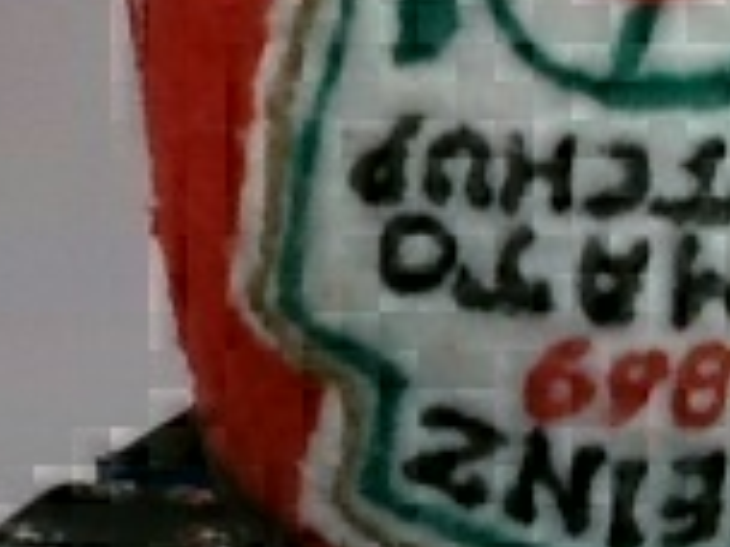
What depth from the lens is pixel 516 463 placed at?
126mm

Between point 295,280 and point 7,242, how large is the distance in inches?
11.97

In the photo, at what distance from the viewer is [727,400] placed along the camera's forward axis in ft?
0.414

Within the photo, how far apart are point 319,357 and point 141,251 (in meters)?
0.304

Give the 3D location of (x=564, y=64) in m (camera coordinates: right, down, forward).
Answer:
(0.015, -0.016, 0.116)

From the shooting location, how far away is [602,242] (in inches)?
4.73

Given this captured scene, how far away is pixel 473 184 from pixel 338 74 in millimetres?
14

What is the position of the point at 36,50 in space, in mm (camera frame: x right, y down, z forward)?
(-92, -63, 408)

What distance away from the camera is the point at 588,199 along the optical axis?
0.119 meters

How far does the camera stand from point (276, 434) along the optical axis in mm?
130

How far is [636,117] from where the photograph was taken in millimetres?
118

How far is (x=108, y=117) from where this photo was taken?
41.7 centimetres

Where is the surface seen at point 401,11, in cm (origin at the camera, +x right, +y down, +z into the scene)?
(0.3, -2.0, 11.5)

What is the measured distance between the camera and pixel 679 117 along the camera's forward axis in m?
0.118

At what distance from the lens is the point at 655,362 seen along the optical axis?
124 mm
